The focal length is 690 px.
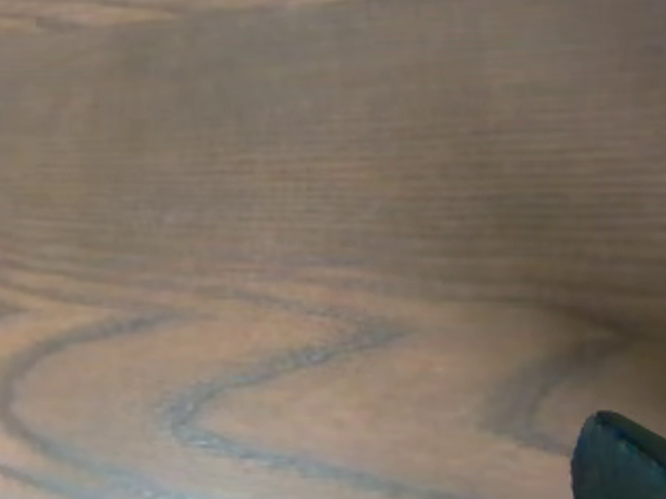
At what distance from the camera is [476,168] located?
318 millimetres

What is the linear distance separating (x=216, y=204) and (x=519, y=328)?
0.487ft

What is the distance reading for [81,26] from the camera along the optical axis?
1.301ft

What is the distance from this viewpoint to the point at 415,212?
0.32 metres

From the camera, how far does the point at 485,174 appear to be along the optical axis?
0.32m

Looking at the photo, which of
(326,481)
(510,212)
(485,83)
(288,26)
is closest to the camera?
(326,481)

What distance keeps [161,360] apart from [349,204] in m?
0.11

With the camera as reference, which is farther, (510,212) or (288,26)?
(288,26)

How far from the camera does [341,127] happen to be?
1.109 feet

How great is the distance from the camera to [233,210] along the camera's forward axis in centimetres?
33.2

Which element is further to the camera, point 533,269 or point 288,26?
point 288,26

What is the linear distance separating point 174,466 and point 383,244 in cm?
13.3

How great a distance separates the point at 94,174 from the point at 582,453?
1.015 feet

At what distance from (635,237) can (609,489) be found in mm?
222

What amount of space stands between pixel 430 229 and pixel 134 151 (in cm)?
16.1

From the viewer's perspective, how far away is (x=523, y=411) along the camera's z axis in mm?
278

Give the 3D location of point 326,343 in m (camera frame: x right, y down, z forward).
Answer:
(-0.004, 0.040, 0.300)

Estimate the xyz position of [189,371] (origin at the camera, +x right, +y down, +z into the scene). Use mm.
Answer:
(-65, 55, 306)

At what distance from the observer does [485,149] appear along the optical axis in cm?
32.0

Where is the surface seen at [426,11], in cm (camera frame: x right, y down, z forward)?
(4.7, -12.2, 35.4)

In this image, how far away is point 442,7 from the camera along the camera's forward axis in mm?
353

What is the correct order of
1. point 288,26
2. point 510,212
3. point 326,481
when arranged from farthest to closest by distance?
point 288,26 → point 510,212 → point 326,481

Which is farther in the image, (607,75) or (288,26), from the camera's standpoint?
(288,26)
